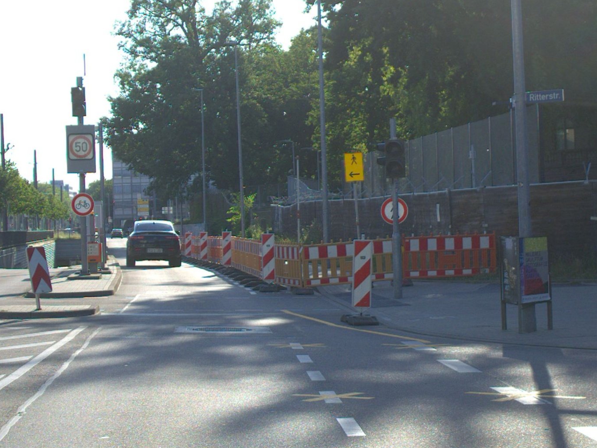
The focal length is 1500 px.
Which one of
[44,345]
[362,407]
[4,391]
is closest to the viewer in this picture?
[362,407]

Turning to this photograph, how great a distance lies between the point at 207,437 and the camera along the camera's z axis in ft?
35.2

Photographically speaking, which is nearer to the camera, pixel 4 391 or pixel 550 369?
pixel 4 391

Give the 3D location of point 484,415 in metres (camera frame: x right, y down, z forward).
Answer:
(1.46, 1.49, 11.75)

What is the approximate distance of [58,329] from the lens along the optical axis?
21780mm

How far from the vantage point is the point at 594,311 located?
24.0m

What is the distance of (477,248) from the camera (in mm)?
32875

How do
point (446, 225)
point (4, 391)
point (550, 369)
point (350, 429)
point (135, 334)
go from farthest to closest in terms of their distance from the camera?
point (446, 225), point (135, 334), point (550, 369), point (4, 391), point (350, 429)

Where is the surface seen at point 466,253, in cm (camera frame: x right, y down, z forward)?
(394, 68, 3523)

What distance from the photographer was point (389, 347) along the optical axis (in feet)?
62.2

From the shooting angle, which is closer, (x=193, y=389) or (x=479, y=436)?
(x=479, y=436)

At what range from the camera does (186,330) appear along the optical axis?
21755 millimetres

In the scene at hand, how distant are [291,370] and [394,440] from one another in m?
5.48

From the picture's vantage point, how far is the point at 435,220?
38873 millimetres

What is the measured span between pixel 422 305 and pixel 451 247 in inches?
228

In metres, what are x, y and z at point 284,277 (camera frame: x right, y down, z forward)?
(-0.31, 1.18, 33.39)

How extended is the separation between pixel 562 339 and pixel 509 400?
666 cm

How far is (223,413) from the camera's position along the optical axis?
39.4 ft

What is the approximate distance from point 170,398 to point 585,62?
40473mm

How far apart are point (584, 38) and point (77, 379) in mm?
38580

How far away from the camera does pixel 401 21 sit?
5232 centimetres

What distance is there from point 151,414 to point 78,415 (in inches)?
22.9

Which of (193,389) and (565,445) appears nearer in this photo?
(565,445)
